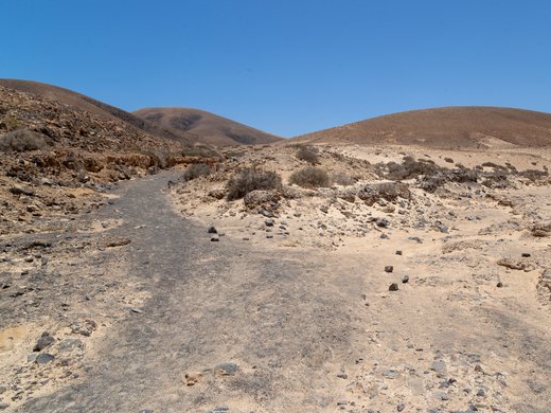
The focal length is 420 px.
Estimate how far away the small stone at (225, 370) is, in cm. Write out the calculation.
Opposite edges: (213, 369), (239, 369)
Physical span ≈ 27.6 cm
Apparent span = 239 − 213 = 26 px
Depth = focal length × physical span / apparent span = 420 × 27.6 / 26 = 445.8 cm
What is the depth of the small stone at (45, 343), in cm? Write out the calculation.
Opposite edges: (49, 332), (33, 351)
Physical span ≈ 28.4 cm
Apparent span = √((49 − 33)² + (351 − 332)²) = 25 px
Depth = focal length × physical span / apparent span = 420 × 28.4 / 25 = 477.1 cm
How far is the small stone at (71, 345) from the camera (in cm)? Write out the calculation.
Opposite edges: (58, 346), (82, 344)
Physical span ≈ 27.4 cm
Apparent span = √((82 − 58)² + (346 − 344)²) = 24 px
Depth = focal length × physical span / apparent span = 420 × 27.4 / 24 = 479.5 cm
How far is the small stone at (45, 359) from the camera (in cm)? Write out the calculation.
Opposite edges: (35, 358), (54, 358)
Physical span ≈ 20.7 cm
Apparent span = 54 − 35 = 19 px
Depth = focal length × physical span / apparent span = 420 × 20.7 / 19 = 457.6 cm
